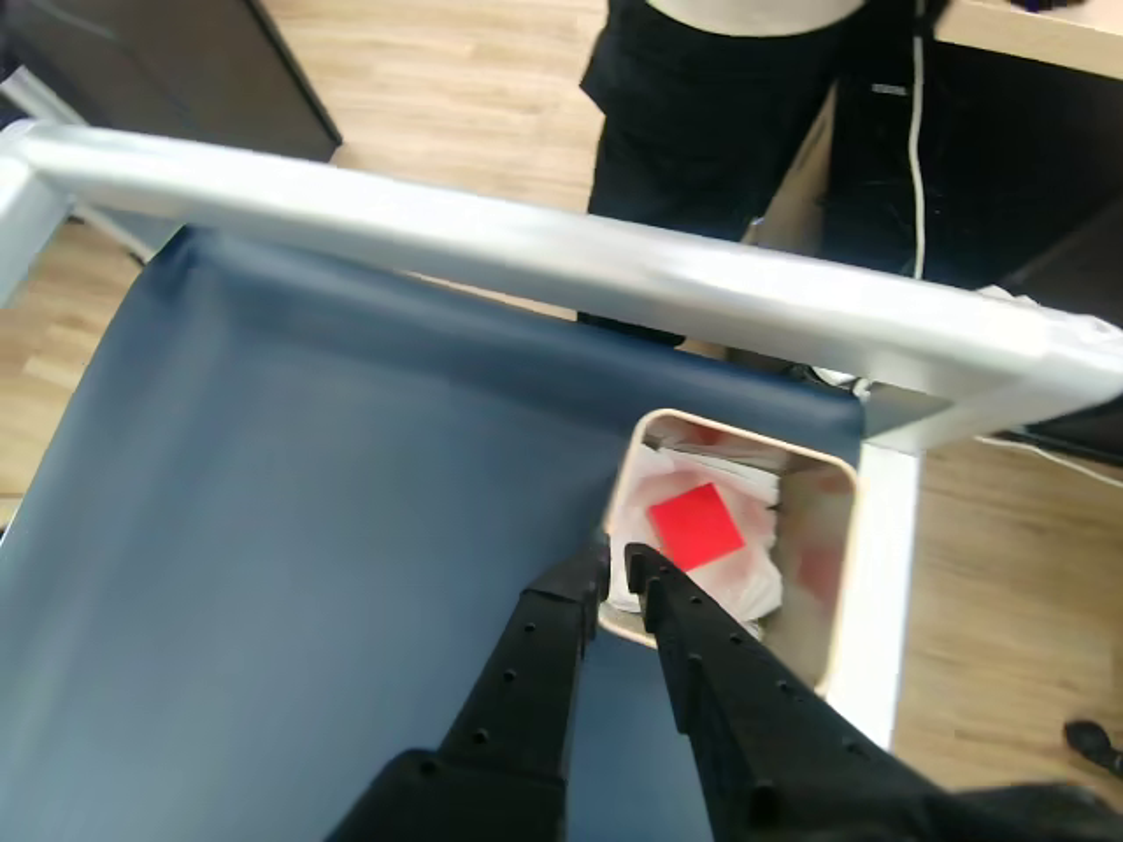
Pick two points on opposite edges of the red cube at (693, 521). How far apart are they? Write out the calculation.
Real size ≈ 3.0 cm
Endpoints: (681, 494), (711, 561)
Size in pixels = sqrt((711 - 681)^2 + (561 - 494)^2) = 73 px
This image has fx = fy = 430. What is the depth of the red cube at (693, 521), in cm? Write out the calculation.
Distance from the camera = focal length * real size / size in pixels = 430 * 3.0 / 73 = 17.7 cm
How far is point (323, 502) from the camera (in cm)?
23.7
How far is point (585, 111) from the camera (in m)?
1.323
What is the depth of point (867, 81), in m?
0.673
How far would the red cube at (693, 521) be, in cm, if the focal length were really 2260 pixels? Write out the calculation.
Distance from the camera = focal length * real size / size in pixels = 2260 * 3.0 / 73 = 92.9 cm
